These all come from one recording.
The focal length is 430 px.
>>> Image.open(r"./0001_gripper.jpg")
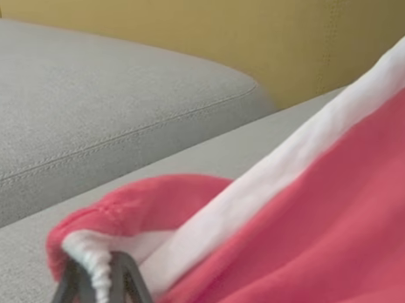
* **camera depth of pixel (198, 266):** 13 centimetres.
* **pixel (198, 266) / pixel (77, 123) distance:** 36 centimetres.
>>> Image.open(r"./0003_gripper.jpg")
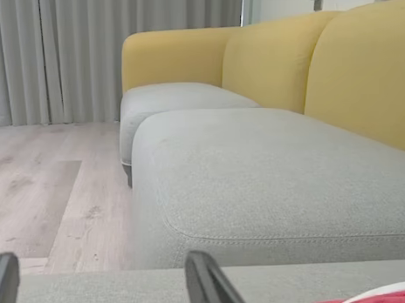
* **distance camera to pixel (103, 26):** 351 centimetres.
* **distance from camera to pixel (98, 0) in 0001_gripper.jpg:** 94 centimetres.
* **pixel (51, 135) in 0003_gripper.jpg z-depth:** 301 centimetres.
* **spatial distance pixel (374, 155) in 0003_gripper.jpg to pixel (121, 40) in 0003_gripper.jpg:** 296 centimetres.
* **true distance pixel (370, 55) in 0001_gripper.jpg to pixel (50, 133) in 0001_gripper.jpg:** 46 centimetres.
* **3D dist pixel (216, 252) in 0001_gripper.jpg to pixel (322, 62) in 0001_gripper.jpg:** 57 centimetres.
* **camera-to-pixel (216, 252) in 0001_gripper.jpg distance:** 13 centimetres.
